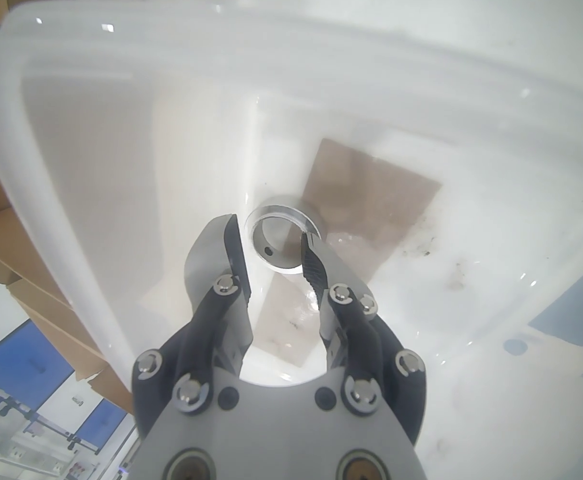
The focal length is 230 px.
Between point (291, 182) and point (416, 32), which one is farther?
point (291, 182)

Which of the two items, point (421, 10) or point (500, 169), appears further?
point (500, 169)

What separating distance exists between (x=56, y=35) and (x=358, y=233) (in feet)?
0.754

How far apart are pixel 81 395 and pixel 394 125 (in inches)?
218.58

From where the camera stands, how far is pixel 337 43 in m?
0.094

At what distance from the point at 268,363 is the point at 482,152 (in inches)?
10.27

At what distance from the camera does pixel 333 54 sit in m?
0.096

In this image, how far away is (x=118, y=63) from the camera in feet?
0.394

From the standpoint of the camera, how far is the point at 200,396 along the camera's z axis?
2.21 inches

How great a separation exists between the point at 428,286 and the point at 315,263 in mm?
79

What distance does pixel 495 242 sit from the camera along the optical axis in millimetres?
118

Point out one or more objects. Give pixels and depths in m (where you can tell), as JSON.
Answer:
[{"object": "brown card", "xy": [368, 196], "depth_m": 0.124}, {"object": "ring", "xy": [277, 210]}, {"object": "bin", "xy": [11, 82]}]

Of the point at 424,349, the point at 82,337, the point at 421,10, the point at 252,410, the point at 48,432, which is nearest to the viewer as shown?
the point at 252,410

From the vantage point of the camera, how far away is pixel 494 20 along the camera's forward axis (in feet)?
0.250

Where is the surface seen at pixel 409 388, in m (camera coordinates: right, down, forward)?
(0.034, 0.043, 0.066)

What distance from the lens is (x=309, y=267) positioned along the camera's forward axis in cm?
12.1

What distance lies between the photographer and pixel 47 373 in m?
2.866

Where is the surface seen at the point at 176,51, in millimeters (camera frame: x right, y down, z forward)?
(-61, -101, 113)
